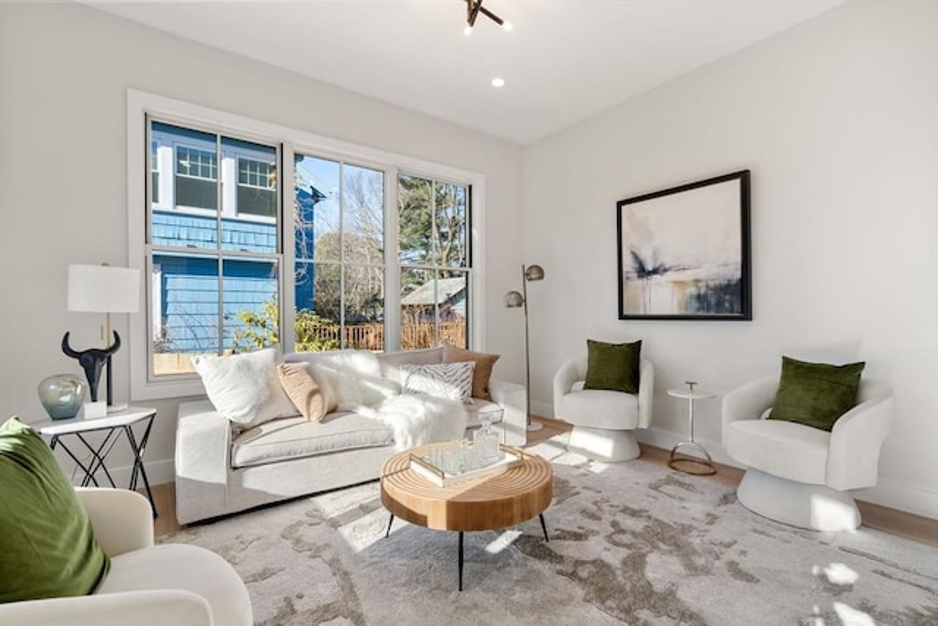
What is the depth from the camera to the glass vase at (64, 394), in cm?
232.0
